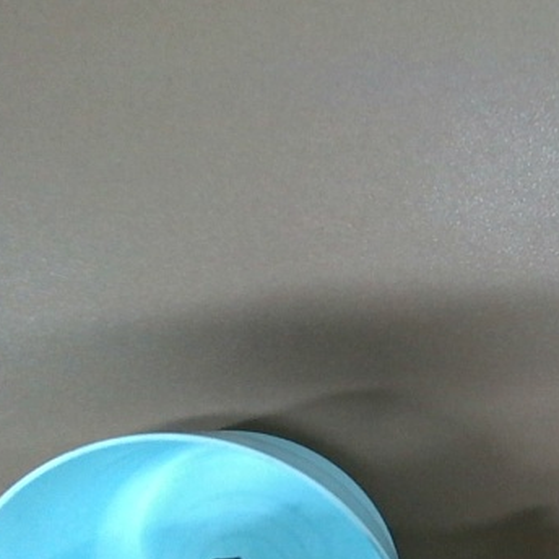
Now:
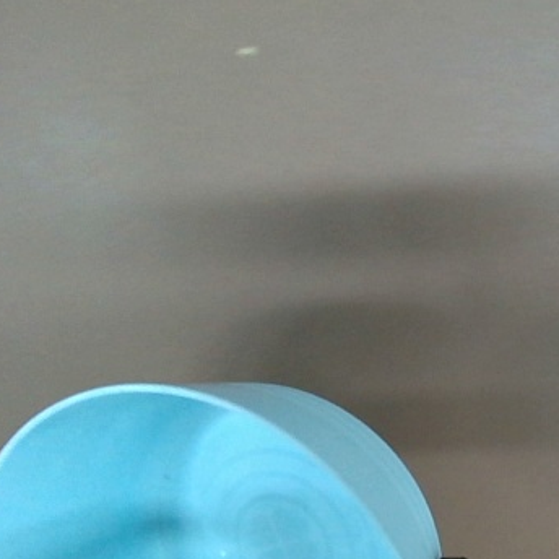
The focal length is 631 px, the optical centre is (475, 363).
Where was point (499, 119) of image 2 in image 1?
[118, 47]
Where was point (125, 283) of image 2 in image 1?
out of view
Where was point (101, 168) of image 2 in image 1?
out of view
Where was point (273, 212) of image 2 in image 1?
out of view
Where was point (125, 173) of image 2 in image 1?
out of view
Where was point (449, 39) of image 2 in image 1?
out of view
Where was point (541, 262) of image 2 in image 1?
[217, 256]
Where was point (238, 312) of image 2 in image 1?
out of view
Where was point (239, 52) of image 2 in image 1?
out of view
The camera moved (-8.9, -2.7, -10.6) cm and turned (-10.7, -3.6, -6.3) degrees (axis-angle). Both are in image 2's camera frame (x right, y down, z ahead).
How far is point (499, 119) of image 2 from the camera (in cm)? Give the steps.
Same point in image 1: (118, 47)
Lens distortion: small
Without the rotation = (118, 47) rotated by (10.7, 3.6, 6.3) degrees = (174, -144)
Parallax in x = 174 - 499 = -325 px
Pixels from centre = 174 - 475 = -301 px
Depth = (focal length · move right - pixels from centre · move ahead) / parallax = (631 · (-8.9) - (-301) · (-10.6)) / (-325) = (-5615.9 - 3190.6) / (-325) = -8806.5 / (-325) = 27.1 cm
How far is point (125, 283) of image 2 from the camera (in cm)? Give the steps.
Same point in image 1: out of view, so can't triangulate
Depth ≈ 30.4 cm
